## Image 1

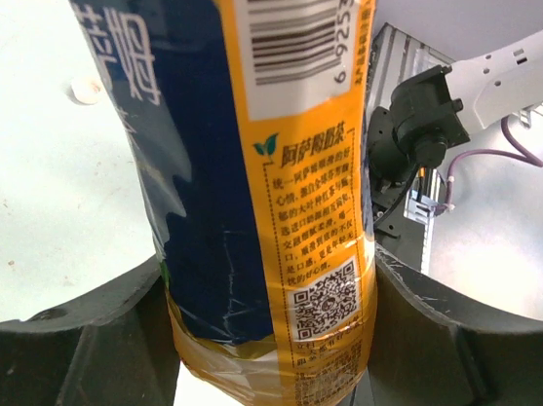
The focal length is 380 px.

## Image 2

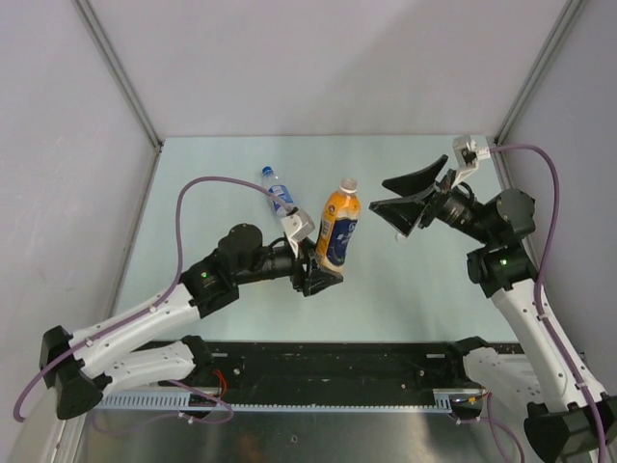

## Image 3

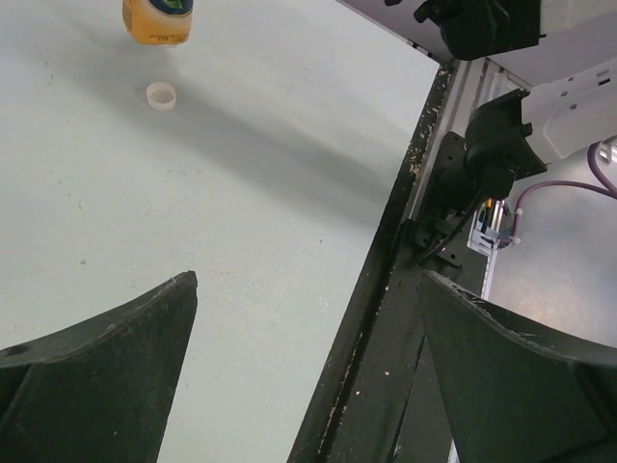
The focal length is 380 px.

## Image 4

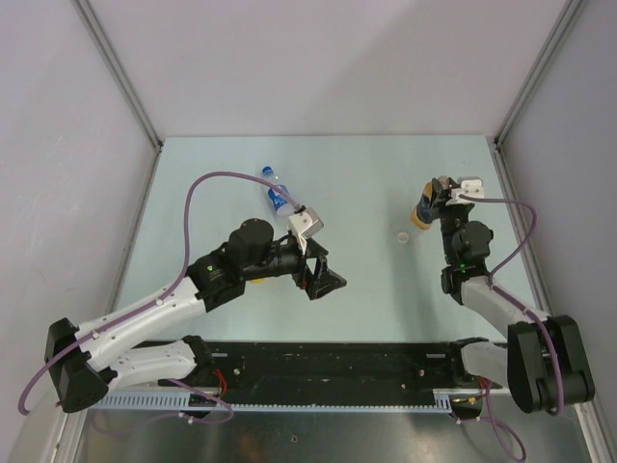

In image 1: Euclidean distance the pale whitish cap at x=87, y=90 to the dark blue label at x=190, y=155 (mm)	432
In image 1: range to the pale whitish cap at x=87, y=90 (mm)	434
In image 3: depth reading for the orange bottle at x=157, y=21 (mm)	369
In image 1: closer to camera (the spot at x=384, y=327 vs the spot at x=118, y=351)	spot at x=118, y=351
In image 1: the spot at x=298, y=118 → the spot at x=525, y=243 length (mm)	607
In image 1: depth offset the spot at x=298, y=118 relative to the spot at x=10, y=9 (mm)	-385
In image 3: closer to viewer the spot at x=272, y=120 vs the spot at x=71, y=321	spot at x=71, y=321
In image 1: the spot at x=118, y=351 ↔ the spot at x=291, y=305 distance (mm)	38
